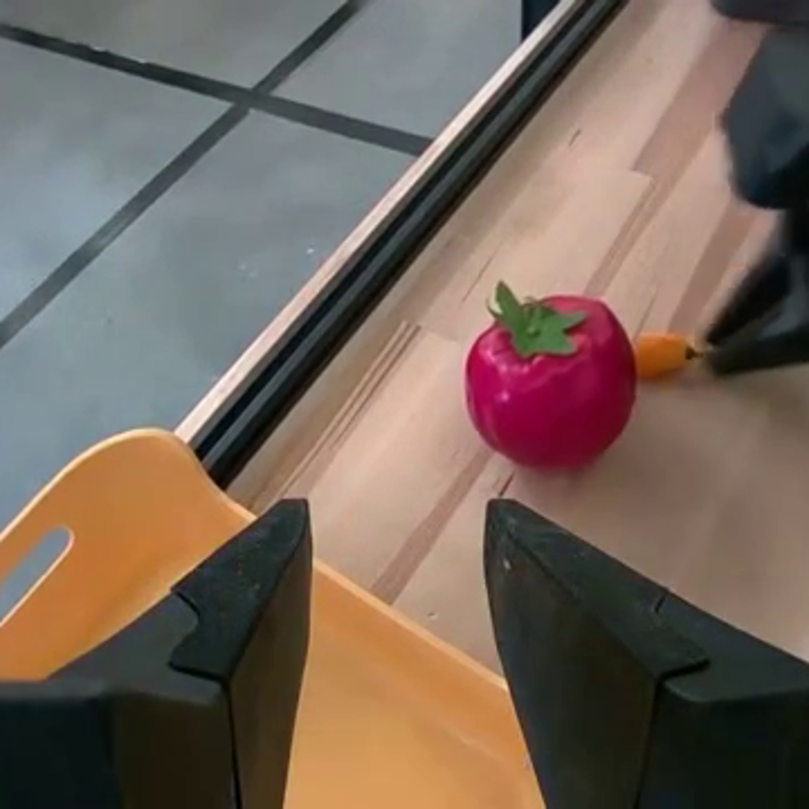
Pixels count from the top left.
Would the tool's pointing direction hit within 5 cm of the red fruit? Return a boolean.
false
What's the approach-axis offset to the red fruit from the fingertips? Roughly is fine.
16 cm
